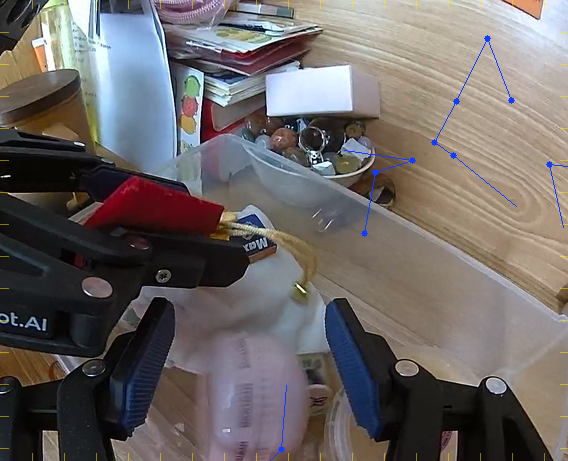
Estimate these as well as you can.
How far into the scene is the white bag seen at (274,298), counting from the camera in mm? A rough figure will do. 162 mm
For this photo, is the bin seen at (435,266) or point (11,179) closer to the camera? point (11,179)
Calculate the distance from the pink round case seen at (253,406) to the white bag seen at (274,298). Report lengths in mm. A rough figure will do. 71 mm
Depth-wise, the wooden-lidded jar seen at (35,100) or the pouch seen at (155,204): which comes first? the pouch
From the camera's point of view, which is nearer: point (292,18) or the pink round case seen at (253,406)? the pink round case seen at (253,406)
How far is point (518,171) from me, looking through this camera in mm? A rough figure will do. 215 mm
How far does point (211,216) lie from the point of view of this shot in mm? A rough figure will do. 114 mm
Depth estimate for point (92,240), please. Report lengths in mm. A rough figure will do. 77 mm
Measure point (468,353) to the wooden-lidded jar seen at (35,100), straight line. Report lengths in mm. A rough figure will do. 331 mm
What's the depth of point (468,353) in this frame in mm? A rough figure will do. 176 mm
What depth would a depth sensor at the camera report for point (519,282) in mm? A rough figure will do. 243 mm
